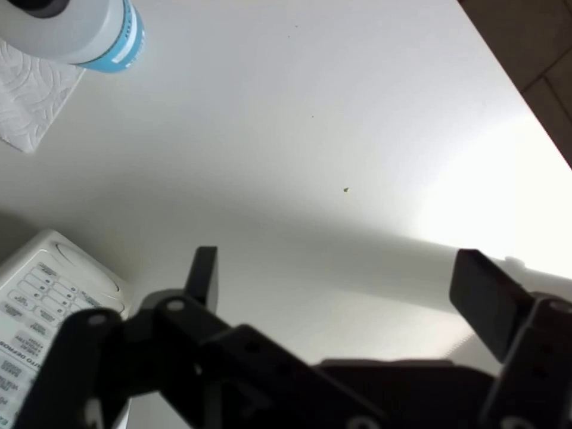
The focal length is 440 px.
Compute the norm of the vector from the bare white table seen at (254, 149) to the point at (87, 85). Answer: About 158 mm.
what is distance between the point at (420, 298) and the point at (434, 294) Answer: About 15 mm.
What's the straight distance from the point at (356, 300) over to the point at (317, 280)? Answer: About 50 mm.
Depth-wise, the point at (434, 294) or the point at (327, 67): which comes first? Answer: The point at (327, 67).
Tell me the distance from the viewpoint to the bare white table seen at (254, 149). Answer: About 414 mm.
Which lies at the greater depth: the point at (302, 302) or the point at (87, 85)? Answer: The point at (302, 302).
